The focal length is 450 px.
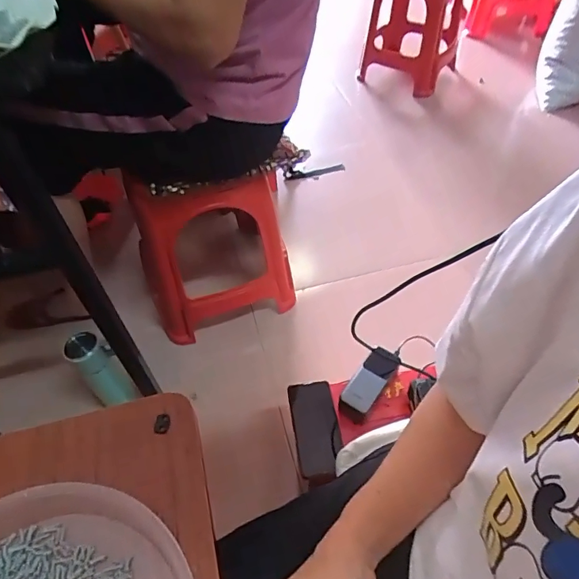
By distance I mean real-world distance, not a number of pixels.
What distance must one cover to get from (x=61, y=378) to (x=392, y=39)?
1999 millimetres

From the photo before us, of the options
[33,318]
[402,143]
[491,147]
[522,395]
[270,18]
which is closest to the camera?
[522,395]

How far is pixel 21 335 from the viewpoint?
44.37 inches

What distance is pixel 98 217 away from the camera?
1345 millimetres

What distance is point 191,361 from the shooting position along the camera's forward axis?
110.6 cm

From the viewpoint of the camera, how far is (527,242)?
0.882ft

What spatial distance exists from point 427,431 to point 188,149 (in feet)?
1.842

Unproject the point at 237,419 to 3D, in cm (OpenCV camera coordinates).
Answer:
(-13.0, 32.4, 111.3)

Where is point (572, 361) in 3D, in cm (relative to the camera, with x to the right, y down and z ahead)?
(14.9, 3.8, 23.4)

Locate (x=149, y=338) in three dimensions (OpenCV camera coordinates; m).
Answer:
(-0.339, 0.119, 1.078)

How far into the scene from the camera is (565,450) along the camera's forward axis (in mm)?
220

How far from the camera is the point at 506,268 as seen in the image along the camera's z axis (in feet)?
0.909

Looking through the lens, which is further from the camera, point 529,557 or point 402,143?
point 402,143

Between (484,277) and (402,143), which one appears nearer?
(484,277)

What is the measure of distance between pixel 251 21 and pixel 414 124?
4.539ft

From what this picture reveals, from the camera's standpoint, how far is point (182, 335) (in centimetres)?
108.7

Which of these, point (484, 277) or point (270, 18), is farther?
point (270, 18)

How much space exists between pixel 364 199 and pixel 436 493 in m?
1.463

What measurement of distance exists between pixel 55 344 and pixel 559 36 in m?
2.049

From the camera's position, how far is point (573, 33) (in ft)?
5.503

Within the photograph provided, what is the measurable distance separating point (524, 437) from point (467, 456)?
0.155m

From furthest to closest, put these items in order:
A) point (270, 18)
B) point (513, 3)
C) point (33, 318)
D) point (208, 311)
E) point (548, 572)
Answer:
point (513, 3) → point (33, 318) → point (208, 311) → point (270, 18) → point (548, 572)

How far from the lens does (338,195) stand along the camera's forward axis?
1646 millimetres
